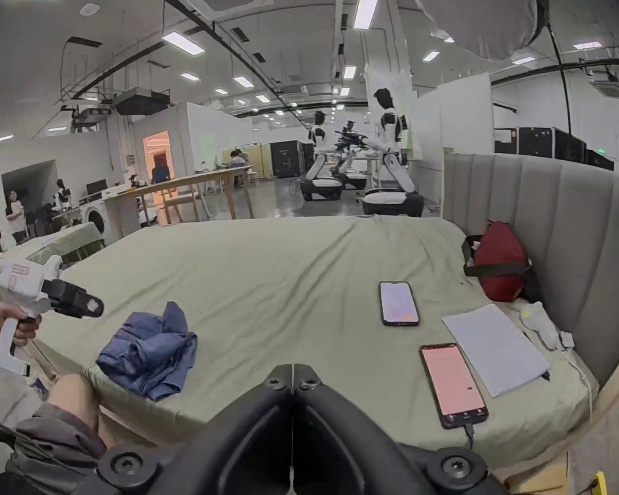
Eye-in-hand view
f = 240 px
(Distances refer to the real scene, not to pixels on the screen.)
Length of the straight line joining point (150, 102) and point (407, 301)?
7.98 m
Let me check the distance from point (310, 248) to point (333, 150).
3.31 m
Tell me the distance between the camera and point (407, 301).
0.51 m
